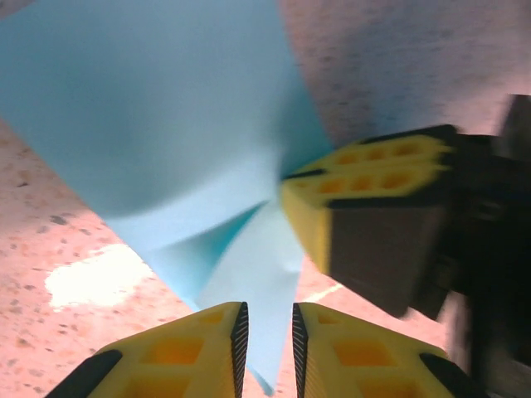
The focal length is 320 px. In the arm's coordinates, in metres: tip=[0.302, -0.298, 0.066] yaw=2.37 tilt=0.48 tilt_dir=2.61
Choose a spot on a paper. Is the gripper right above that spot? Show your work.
Paper: at (168, 108)
Where the gripper would land: (212, 236)
Error right in the image ≈ -0.013 m
Error up in the image ≈ 0.055 m
Image right, in the arm's axes = (cos(yaw), sin(yaw)) = (cos(2.37), sin(2.37)) = (-0.717, 0.697)
Image up, in the arm's axes = (-sin(yaw), cos(yaw)) = (-0.697, -0.717)
Move = error right × image right + error up × image up = -0.013 × (-0.717, 0.697) + 0.055 × (-0.697, -0.717) = (-0.029, -0.048) m
New position = tip + move = (0.302, -0.298) + (-0.029, -0.048) = (0.273, -0.346) m
Distance to move = √((-0.029)² + (-0.048)²) = 0.056 m
Lined up (within 0.02 m)? 0.056 ≥ 0.02, so no
